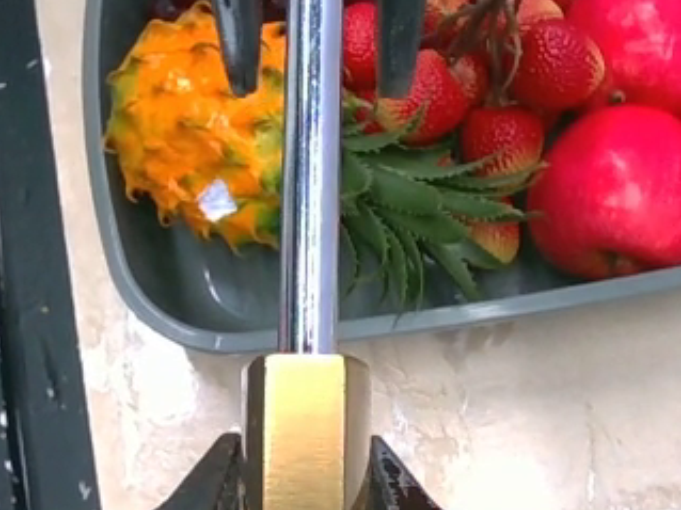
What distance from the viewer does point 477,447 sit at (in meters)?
0.39

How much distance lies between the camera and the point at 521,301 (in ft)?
1.13

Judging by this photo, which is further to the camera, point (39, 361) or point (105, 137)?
point (39, 361)

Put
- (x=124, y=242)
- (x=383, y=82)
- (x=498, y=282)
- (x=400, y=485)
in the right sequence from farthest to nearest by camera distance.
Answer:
(x=498, y=282), (x=124, y=242), (x=383, y=82), (x=400, y=485)

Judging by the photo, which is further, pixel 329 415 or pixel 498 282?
pixel 498 282

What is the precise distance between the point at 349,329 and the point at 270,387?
0.847 feet

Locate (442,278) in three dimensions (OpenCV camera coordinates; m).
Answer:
(0.047, 0.011, 0.393)

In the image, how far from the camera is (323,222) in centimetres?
10.1

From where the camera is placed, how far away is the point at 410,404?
396 millimetres

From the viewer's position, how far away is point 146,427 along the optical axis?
1.318 ft

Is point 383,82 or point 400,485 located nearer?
point 400,485

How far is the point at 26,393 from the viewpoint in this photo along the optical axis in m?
0.42

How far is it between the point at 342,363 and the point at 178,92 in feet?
0.92

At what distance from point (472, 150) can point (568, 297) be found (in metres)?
0.09

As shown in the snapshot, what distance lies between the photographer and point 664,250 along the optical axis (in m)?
0.35

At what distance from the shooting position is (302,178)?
0.10 m

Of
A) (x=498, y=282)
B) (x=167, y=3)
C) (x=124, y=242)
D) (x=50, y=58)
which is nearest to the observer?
(x=124, y=242)

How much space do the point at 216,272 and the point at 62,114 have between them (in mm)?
135

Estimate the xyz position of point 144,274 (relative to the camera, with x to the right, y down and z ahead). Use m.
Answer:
(-0.089, 0.009, 0.380)

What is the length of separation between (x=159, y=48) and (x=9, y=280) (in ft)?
0.53

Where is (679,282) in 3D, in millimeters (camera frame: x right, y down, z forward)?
(137, 12, 344)

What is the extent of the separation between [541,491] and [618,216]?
0.420 ft

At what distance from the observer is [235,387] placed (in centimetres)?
40.6
